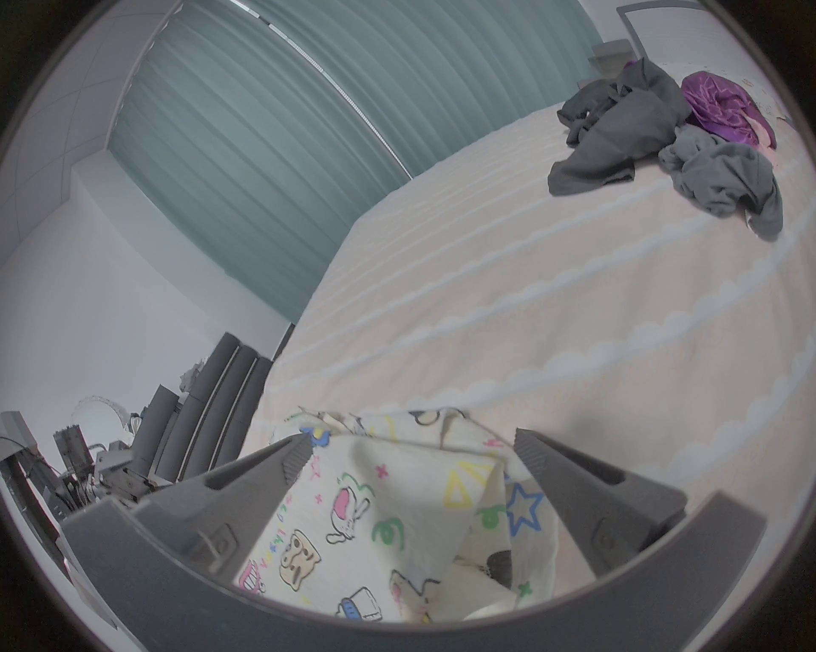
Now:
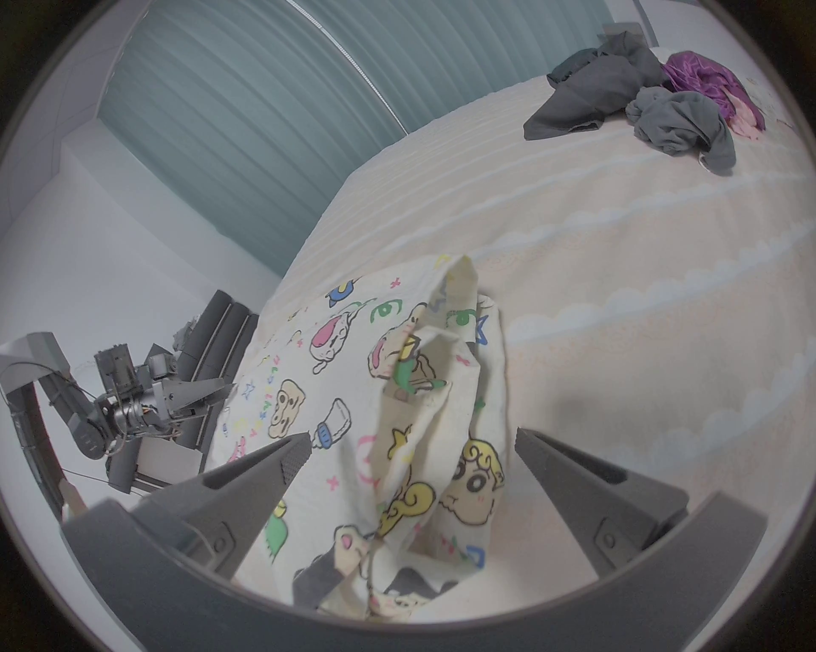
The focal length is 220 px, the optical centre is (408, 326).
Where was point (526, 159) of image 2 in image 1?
[561, 226]
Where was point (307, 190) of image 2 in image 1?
[314, 235]
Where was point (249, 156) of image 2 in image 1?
[256, 201]
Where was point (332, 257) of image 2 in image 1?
[340, 331]
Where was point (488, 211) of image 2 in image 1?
[530, 308]
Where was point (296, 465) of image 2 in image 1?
on the gripper
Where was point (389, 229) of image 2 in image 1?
[404, 309]
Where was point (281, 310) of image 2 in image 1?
[288, 385]
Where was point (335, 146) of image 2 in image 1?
[341, 191]
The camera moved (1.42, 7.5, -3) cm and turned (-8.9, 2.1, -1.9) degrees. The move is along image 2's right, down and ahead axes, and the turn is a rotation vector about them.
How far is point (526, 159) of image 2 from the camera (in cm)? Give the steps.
Match in image 1: (561, 226)
Lens distortion: too large to triangulate
Depth ~ 20.9 cm
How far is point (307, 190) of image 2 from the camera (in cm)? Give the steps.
Match in image 1: (314, 235)
Lens distortion: too large to triangulate
Depth ~ 136.9 cm
